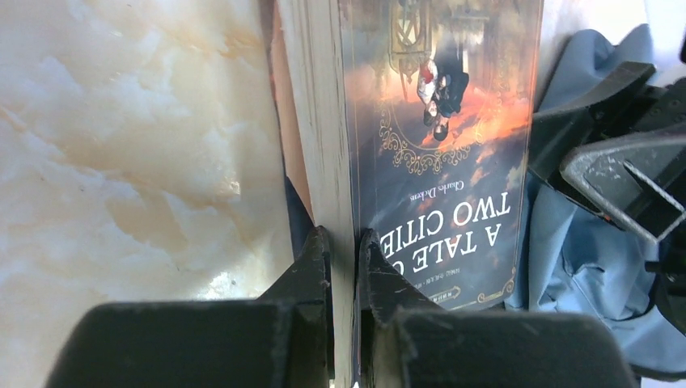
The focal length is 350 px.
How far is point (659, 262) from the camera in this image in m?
0.28

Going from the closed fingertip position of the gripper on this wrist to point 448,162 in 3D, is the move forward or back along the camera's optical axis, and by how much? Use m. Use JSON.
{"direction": "forward", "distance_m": 0.028}

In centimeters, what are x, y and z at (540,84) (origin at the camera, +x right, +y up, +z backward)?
(18.5, 10.6, -33.4)

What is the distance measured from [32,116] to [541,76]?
1.221ft

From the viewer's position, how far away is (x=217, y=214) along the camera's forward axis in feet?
0.45

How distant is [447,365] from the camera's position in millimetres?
30

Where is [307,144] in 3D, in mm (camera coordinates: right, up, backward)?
(-17, 20, -139)

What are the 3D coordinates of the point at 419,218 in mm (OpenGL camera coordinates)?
(36, -12, -177)

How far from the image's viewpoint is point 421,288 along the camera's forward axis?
0.627 feet

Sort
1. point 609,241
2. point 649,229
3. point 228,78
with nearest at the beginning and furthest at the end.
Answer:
1. point 228,78
2. point 649,229
3. point 609,241

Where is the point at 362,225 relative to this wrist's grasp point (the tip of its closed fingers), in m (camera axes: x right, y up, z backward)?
(0.006, 0.005, -0.007)

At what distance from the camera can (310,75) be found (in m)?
0.13

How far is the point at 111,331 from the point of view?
0.03m

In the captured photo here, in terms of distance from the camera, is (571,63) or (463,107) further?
(571,63)

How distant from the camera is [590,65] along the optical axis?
32.4 cm

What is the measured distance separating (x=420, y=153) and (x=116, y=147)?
12.2 cm

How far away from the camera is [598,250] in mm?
303

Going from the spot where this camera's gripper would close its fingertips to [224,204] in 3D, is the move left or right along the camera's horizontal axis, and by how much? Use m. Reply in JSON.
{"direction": "left", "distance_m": 0.049}

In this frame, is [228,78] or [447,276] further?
[447,276]

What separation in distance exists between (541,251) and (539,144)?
0.10m

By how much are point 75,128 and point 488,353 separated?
4.80 inches

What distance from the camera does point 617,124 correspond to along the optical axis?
0.24 metres

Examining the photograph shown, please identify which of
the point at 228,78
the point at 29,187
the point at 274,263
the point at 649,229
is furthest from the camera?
the point at 649,229

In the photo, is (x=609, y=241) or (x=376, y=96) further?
(x=609, y=241)

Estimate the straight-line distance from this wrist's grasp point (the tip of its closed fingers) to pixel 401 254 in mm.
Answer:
39

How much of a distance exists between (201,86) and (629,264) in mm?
369

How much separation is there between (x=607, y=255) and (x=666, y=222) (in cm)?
12.5
